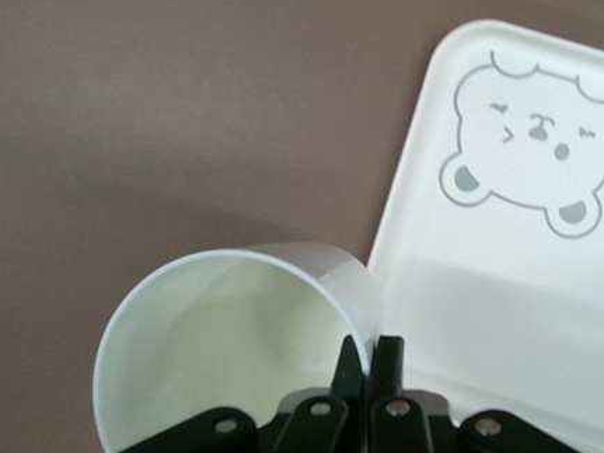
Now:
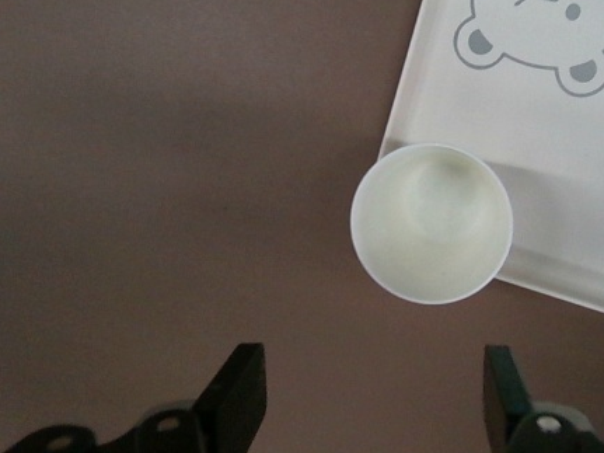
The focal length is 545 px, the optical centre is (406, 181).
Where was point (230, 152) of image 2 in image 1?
hidden
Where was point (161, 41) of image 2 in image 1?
[122, 161]
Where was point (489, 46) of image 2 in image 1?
[476, 184]
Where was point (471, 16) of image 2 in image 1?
[457, 151]
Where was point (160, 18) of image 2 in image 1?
[122, 137]
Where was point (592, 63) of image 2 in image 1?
[581, 205]
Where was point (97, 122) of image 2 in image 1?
[41, 246]
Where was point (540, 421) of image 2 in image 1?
on the gripper
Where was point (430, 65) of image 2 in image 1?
[415, 200]
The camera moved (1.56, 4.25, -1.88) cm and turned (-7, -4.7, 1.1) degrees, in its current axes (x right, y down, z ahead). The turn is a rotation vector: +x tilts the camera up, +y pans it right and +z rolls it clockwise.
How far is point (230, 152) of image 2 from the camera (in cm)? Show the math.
Same point in image 1: hidden, so can't triangulate
Depth ≈ 35.7 cm
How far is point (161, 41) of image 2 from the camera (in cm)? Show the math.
Same point in image 1: (122, 161)
Lens distortion: small
Without the rotation = (122, 161) rotated by (7, 4.7, -1.1) degrees = (173, 101)
Parallax in y = 101 − 41 = 60 px
Pixels from centre = 101 − 181 = -80 px
Depth = (focal length × move down − pixels from centre × move ahead) ÷ parallax = (545 × 4.25 − (-80) × (-1.88)) ÷ 60 = (2316.25 − 150.4) ÷ 60 = 2165.85 ÷ 60 = 36.1 cm
